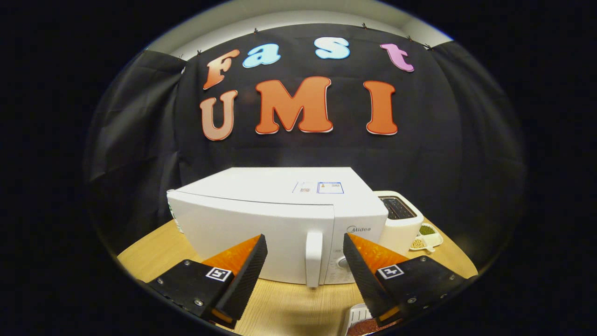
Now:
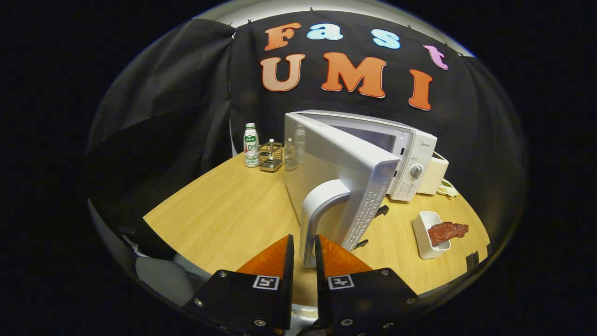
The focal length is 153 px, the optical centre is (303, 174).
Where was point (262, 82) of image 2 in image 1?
[202, 129]
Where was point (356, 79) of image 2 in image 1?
[294, 112]
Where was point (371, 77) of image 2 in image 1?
[312, 105]
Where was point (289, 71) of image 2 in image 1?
[223, 113]
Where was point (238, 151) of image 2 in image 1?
hidden
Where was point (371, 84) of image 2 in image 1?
[314, 115]
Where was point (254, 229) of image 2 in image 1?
hidden
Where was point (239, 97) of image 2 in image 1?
[185, 148]
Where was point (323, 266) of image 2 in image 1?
on the gripper
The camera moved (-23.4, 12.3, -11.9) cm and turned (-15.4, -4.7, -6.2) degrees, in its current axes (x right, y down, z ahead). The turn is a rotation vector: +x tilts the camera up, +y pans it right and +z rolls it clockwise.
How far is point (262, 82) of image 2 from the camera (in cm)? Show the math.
In image 1: (202, 129)
Lens distortion: too large to triangulate
Depth ≈ 77.0 cm
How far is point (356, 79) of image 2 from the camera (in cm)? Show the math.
In image 1: (294, 112)
Lens distortion: too large to triangulate
Depth ≈ 63.1 cm
